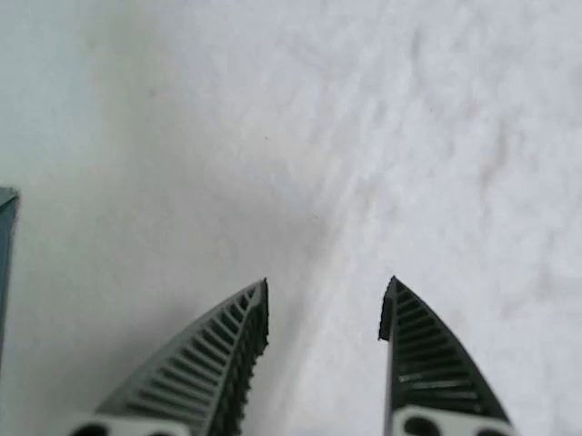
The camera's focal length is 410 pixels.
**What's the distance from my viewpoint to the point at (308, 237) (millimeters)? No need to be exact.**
157 millimeters

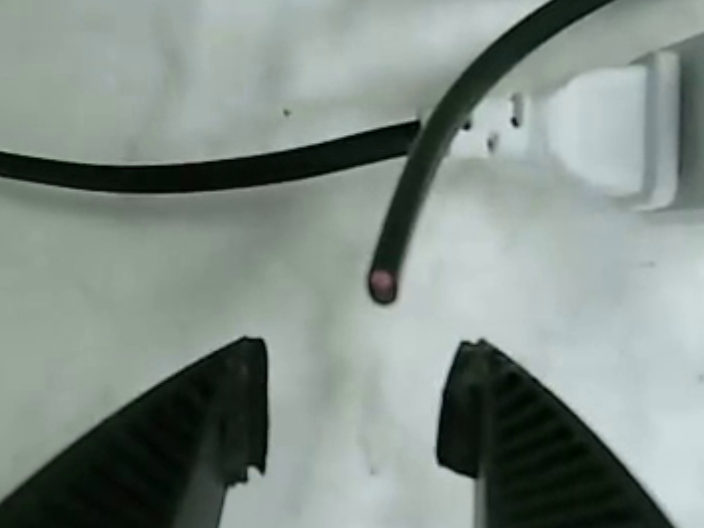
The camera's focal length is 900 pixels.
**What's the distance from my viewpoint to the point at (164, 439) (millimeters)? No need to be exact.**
110 millimeters

